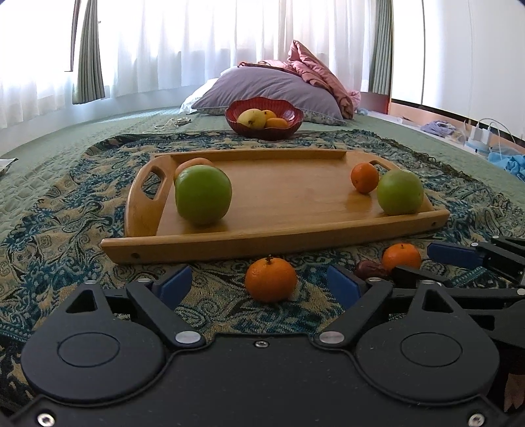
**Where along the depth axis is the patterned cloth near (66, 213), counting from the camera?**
25.4cm

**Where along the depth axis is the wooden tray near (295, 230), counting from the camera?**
20.1cm

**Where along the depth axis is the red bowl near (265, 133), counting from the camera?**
58.4cm

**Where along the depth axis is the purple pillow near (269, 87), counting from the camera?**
97.2cm

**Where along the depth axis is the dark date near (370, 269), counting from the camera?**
16.7cm

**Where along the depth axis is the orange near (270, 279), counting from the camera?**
15.5cm

